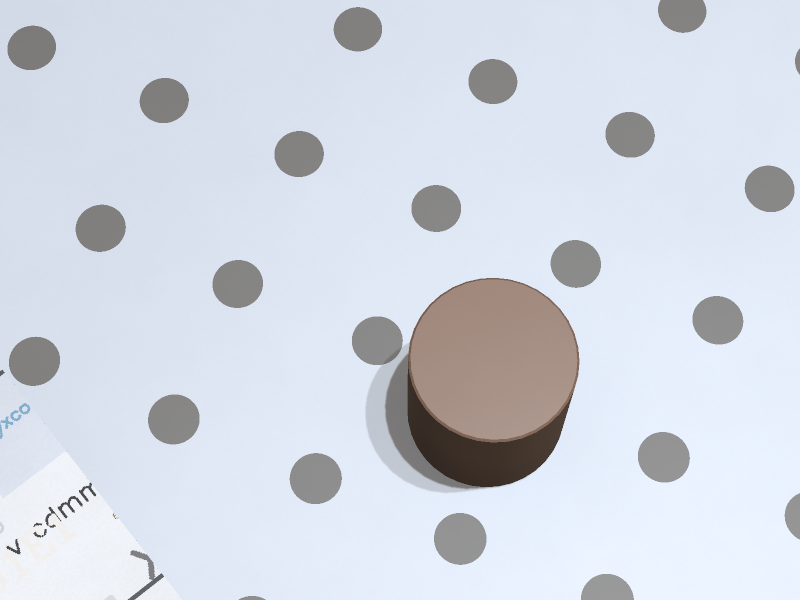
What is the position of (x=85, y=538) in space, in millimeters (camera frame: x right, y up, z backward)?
(-94, -71, -618)

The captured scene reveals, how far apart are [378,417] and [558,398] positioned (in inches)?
3.02

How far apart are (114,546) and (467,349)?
0.127m

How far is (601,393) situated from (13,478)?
18.0 centimetres

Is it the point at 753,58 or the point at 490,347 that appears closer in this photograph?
the point at 490,347

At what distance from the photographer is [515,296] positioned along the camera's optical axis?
22.88 inches

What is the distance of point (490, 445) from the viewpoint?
1.877ft

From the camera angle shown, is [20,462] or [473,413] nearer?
[473,413]

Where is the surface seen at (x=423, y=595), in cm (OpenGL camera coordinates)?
(0.7, -8.8, -61.3)

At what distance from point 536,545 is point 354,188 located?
127 mm

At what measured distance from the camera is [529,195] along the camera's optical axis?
2.137ft

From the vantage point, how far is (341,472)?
0.624m

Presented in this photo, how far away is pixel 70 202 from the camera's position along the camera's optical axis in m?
0.651

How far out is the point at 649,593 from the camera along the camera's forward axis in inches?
24.12

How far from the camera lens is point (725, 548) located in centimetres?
61.7

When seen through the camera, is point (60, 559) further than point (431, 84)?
No

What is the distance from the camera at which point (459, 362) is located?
0.575m
